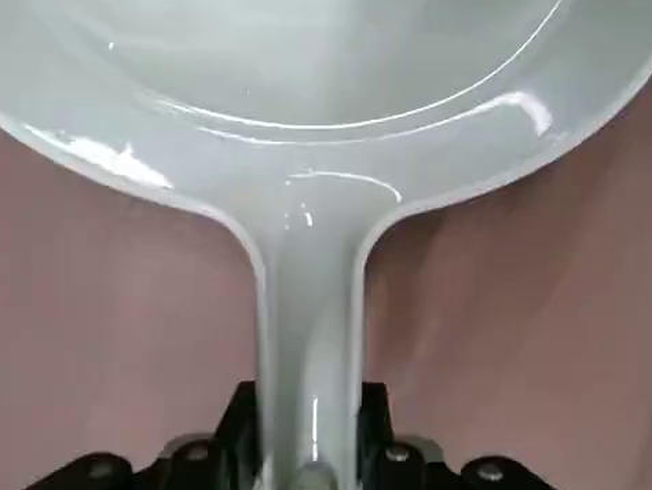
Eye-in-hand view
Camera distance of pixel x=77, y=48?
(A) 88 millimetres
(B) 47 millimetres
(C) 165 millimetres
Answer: (C)
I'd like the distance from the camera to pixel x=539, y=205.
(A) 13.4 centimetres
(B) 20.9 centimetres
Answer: (B)
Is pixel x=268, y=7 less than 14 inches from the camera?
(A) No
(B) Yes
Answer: (B)
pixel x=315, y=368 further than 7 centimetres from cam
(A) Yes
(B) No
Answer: (A)
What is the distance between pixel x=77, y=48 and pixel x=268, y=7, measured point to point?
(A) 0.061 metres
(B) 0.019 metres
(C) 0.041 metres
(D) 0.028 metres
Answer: (A)
